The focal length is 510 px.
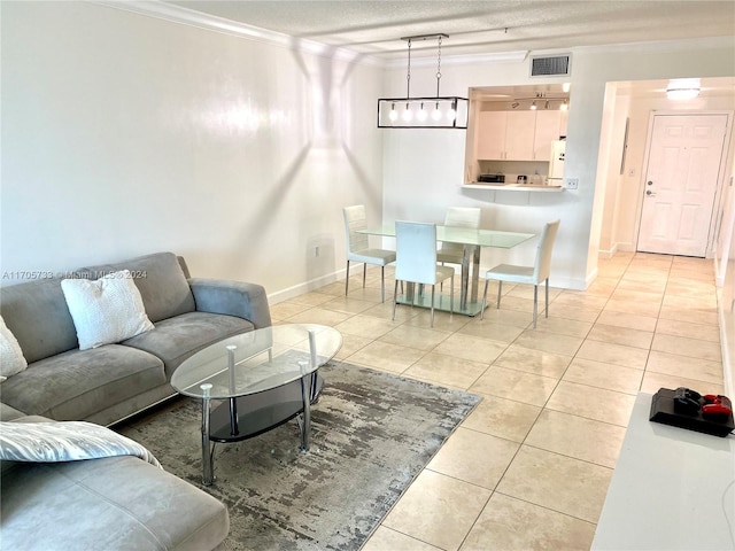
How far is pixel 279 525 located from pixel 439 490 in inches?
28.4

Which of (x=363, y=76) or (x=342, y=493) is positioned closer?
(x=342, y=493)

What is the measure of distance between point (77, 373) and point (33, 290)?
0.66 metres

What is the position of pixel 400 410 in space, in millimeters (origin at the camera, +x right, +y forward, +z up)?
(193, 2988, -797)

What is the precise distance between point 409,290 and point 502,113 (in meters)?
3.81

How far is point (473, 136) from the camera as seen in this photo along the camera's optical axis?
6117 millimetres

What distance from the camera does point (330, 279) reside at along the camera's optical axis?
5.79 meters

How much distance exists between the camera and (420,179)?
20.2 ft

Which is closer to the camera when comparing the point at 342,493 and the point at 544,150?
the point at 342,493

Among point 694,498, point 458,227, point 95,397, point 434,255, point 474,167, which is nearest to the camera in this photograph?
point 694,498

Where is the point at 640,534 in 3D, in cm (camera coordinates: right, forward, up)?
(61, 113, -58)

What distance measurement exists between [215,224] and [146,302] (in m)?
1.15

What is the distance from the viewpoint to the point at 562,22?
3871mm

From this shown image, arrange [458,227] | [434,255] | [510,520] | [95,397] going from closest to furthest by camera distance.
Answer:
[510,520], [95,397], [434,255], [458,227]

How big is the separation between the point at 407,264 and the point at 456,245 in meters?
1.19

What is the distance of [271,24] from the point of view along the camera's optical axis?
4.06 m

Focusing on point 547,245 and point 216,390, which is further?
point 547,245

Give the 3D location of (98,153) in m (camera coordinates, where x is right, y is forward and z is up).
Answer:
(-1.75, 3.29, 0.80)

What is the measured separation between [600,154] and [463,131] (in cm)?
150

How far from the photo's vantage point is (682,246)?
730 cm

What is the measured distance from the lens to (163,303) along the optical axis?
11.0 feet

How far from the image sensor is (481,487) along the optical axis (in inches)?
90.9

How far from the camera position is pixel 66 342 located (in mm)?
2836
